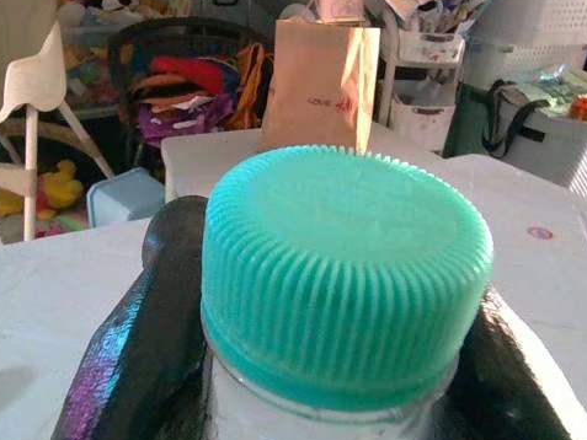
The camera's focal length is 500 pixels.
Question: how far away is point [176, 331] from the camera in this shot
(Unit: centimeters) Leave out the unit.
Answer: 6

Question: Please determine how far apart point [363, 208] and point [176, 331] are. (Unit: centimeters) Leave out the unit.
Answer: 3

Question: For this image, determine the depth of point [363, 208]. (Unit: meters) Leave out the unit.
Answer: 0.06

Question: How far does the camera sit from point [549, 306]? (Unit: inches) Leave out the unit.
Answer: 16

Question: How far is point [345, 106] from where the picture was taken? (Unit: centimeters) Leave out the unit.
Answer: 113

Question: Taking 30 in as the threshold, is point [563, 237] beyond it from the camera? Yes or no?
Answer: No.

